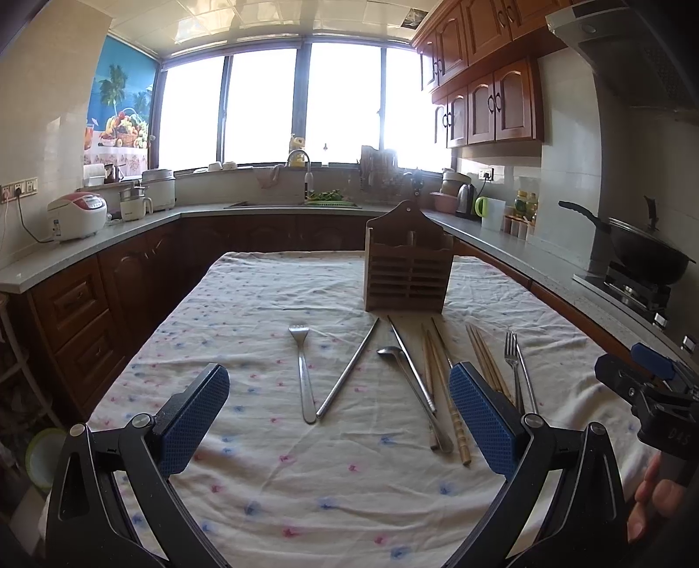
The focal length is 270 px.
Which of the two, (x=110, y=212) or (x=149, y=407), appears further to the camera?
(x=110, y=212)

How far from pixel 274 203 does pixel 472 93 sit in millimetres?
1551

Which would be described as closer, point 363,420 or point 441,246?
point 363,420

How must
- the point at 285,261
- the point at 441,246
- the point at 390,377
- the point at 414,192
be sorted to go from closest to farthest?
the point at 390,377 < the point at 441,246 < the point at 285,261 < the point at 414,192

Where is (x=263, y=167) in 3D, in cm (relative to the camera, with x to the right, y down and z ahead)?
(-53.0, -87.5, 178.8)

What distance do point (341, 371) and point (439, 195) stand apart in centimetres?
173.2

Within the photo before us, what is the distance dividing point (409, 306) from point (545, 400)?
27.8 cm

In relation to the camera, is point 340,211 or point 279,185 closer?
point 340,211

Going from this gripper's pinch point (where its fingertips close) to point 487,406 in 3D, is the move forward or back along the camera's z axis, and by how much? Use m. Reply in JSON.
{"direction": "back", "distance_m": 0.057}

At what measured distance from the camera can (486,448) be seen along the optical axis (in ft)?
0.22

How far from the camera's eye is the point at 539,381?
0.27 meters

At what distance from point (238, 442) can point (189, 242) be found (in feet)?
4.99

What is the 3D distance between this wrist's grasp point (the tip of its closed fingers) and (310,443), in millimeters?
133

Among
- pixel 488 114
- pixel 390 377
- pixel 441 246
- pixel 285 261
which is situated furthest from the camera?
pixel 488 114

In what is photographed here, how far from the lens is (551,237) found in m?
0.80

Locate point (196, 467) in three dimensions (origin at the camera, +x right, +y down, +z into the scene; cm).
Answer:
(-11.7, 15.2, 16.7)

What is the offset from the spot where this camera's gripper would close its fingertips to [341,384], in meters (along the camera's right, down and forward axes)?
(0.006, 0.074, 0.157)

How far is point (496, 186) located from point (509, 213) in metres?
0.42

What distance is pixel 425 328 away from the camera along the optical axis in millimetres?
404

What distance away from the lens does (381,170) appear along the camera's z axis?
5.463 feet

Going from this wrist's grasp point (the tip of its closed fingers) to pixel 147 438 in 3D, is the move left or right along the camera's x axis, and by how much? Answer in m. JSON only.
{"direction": "left", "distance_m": 0.054}

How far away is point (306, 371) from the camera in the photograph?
304 mm

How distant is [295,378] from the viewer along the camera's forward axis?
0.960 feet

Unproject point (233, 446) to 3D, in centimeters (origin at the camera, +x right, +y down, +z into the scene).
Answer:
(-9.1, 14.1, 19.7)

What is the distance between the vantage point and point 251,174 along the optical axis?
1.82 meters

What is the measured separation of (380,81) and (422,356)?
2.29 metres

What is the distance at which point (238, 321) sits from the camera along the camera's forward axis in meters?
0.40
